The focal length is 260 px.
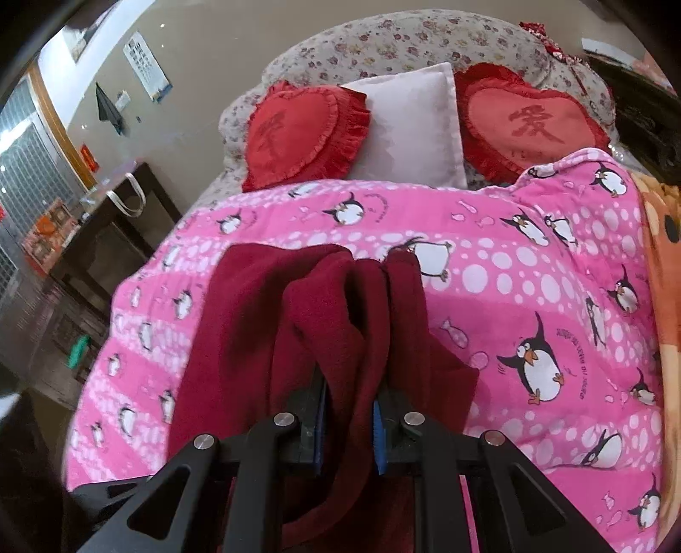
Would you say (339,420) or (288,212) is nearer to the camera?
(339,420)

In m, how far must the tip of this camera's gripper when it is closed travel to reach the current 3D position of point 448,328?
0.086

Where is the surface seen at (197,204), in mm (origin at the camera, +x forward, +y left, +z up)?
(773, 507, 344)

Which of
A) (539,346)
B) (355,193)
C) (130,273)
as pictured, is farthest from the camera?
(130,273)

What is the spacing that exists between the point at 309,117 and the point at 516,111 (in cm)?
48.6

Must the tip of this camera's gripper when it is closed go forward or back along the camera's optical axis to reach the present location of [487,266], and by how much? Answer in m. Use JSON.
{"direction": "forward", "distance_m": 0.042}

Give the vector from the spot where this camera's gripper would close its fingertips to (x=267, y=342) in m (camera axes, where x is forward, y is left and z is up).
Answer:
(0.005, 0.041, 0.015)

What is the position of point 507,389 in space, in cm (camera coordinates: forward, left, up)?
(14.4, -11.0, -5.8)

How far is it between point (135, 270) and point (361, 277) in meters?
2.713

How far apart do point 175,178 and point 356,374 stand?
72.77 inches

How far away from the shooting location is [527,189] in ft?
0.898

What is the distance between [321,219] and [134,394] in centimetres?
37.5

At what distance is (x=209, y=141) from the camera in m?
1.078

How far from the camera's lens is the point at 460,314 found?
0.556 ft

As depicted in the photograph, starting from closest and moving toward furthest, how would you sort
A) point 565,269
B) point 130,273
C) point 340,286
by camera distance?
point 340,286 < point 565,269 < point 130,273

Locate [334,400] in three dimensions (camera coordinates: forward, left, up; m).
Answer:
(0.088, 0.003, -0.035)

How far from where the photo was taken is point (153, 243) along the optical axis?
1922 mm

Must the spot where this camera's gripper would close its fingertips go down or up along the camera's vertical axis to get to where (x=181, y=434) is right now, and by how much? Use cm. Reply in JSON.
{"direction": "down", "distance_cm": 5.9}

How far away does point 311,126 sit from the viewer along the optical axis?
48.0cm

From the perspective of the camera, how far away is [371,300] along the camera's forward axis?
108mm

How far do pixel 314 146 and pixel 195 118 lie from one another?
1.050m

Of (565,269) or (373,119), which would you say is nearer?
(565,269)

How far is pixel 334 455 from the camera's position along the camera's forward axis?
86 mm

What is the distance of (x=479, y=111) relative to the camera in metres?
0.439

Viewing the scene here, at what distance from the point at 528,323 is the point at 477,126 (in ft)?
1.858

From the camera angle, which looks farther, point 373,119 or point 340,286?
point 373,119

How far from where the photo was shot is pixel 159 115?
91.8 cm
